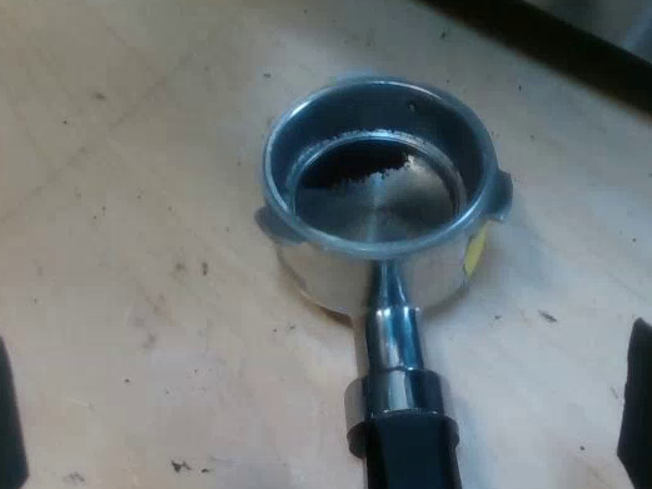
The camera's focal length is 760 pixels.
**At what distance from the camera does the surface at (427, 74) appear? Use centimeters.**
25.6

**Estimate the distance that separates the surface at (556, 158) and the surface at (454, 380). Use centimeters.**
8.1

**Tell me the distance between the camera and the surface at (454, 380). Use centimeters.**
20.1

